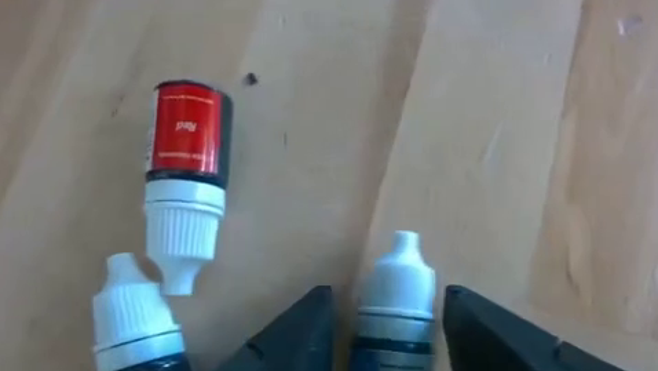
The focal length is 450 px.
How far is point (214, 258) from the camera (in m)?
0.111
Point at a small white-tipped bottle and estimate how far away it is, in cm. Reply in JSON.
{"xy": [393, 352], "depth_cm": 9.7}
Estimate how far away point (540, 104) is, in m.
0.126
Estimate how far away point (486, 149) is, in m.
0.122
